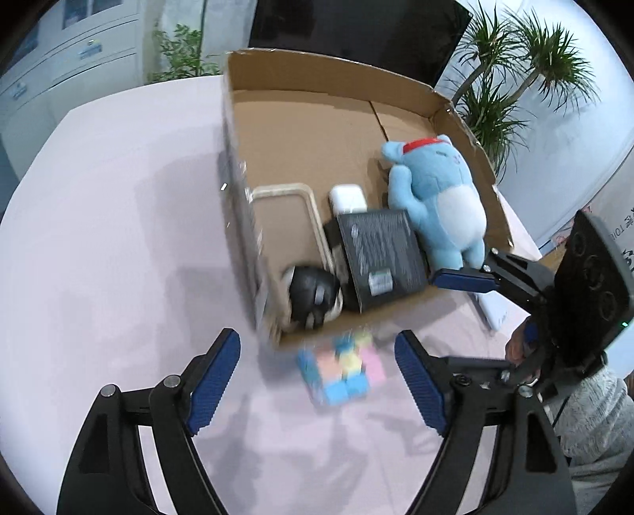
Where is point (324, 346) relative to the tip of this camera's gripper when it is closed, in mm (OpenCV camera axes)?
(6, 29, 44)

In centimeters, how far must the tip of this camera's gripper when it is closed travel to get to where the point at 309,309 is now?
4.7

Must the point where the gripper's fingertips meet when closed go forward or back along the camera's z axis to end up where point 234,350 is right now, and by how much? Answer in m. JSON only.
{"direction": "back", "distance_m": 0.032}

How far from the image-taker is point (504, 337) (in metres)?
0.295

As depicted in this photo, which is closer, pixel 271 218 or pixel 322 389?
pixel 322 389

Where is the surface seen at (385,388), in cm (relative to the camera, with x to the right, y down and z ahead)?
(7.1, 13.1, 21.7)

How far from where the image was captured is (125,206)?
0.776 feet

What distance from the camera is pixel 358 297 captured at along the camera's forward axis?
208 millimetres

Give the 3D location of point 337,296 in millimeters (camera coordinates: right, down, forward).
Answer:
(18, 28, 195)

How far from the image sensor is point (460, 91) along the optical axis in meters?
1.012

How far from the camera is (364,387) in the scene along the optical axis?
0.542 ft

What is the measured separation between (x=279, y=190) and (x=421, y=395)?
227mm

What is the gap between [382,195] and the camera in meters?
0.301

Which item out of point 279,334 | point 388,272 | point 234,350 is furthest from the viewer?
point 388,272

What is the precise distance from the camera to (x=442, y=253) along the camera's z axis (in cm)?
26.1

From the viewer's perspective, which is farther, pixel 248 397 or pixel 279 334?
pixel 248 397

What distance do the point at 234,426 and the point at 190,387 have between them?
0.481 feet

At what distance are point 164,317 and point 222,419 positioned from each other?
0.108 m

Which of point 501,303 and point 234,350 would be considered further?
point 501,303

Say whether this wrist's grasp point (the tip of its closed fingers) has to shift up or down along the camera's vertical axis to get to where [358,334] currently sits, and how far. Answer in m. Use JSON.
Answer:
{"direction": "down", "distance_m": 0.024}

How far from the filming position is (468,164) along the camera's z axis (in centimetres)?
35.2

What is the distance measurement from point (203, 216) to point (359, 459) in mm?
312

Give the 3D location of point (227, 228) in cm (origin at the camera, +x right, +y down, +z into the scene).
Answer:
(-10.1, -3.7, 26.3)

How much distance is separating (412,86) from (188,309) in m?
0.464

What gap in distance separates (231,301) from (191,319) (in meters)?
0.043

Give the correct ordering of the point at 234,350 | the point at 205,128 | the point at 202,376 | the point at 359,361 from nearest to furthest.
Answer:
the point at 202,376 → the point at 234,350 → the point at 359,361 → the point at 205,128

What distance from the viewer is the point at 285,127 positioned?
26.9 cm
